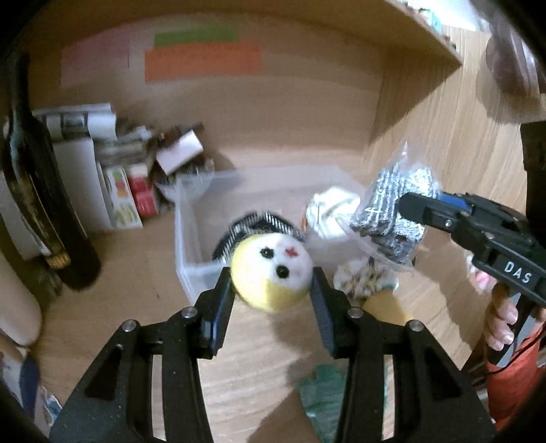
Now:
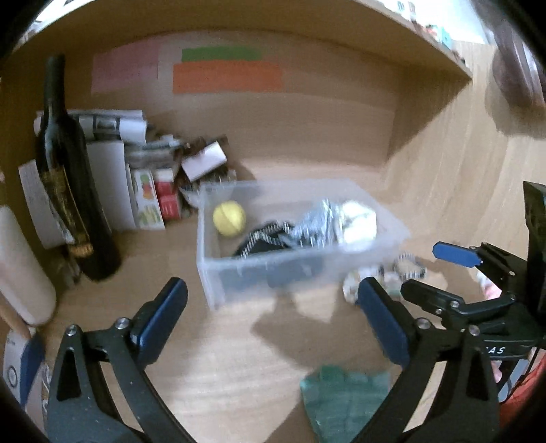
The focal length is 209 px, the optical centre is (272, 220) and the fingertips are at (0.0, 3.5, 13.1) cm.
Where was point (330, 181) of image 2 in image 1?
[312, 167]
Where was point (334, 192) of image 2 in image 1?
[316, 178]
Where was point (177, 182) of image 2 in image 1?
[152, 177]
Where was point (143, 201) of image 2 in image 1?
[118, 199]
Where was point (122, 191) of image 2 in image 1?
[95, 191]
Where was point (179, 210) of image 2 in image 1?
[156, 206]
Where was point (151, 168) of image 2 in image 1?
[123, 164]
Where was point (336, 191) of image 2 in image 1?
[319, 176]
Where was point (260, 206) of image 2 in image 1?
[239, 196]
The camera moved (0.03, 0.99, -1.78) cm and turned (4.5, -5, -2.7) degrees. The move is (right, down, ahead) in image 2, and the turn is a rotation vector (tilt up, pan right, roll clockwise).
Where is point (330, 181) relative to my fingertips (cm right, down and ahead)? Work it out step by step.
Same point in image 1: (312, 167)
Lens distortion: small
With the camera's turn undone = (312, 167) rotated by (-4.5, 5, 2.7) degrees = (333, 186)
Parallax in y = 186 − 181 = 5 px, too small to triangulate
Depth by eye ≈ 34.2 cm
Right of the camera ≈ 9.7 cm
Down from the camera ≈ -6.6 cm
From the fingertips = (right, down, depth) − fingertips = (9.7, -6.6, 34.2) − (0.0, 3.5, 13.1) = (9.7, -10.1, 21.1) cm
Between the fingers? no
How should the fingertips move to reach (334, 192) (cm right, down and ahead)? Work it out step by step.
Same point in image 1: (316, 178)
Lens distortion: small
With the camera's turn undone = (316, 178) rotated by (-4.5, 5, 2.7) degrees = (336, 197)
Parallax in y = 197 − 192 = 5 px, too small to triangulate
Depth by eye ≈ 35.8 cm
Right of the camera ≈ 10.9 cm
Down from the camera ≈ -5.0 cm
From the fingertips = (right, down, depth) − fingertips = (10.9, -5.0, 35.8) − (0.0, 3.5, 13.1) = (10.9, -8.5, 22.7) cm
Between the fingers? no
